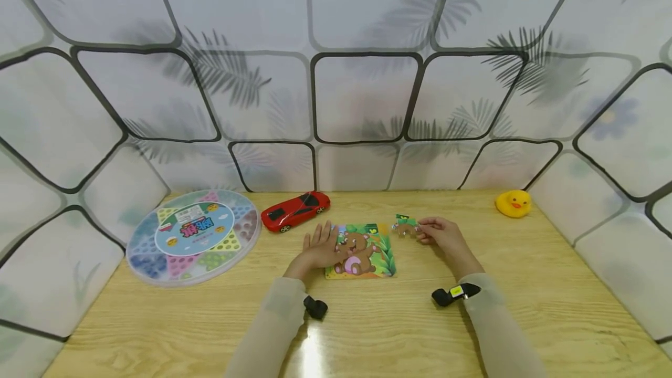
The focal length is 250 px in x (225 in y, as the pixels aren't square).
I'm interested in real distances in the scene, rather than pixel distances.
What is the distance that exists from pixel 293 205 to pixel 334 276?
20.7cm

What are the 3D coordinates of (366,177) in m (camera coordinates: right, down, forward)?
(0.081, -0.031, 0.643)

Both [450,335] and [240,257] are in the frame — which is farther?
[240,257]

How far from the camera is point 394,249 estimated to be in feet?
1.83

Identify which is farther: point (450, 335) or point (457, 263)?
point (457, 263)

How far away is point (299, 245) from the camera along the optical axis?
57.1 cm

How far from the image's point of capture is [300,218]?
0.59 metres

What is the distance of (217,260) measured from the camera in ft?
1.69

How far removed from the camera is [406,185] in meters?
0.68

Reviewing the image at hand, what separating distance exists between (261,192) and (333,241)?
10.26 inches

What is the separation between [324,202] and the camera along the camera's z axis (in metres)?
0.62

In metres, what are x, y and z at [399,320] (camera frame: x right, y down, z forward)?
(0.115, 0.262, 0.451)

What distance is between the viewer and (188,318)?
443 millimetres

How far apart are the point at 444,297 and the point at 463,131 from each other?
381mm

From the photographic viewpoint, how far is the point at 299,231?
588mm

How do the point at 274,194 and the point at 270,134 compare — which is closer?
the point at 270,134

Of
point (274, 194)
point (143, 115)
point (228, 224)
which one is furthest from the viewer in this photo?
point (274, 194)

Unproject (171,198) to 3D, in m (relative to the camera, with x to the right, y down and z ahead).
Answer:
(-0.416, 0.028, 0.643)

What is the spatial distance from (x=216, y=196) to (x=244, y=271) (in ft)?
0.80

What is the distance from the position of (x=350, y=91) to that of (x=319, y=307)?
1.423 ft

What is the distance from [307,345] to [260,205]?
14.31 inches

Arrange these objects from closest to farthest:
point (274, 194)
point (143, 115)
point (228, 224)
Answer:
point (143, 115) < point (228, 224) < point (274, 194)

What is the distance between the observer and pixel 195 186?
2.151 feet
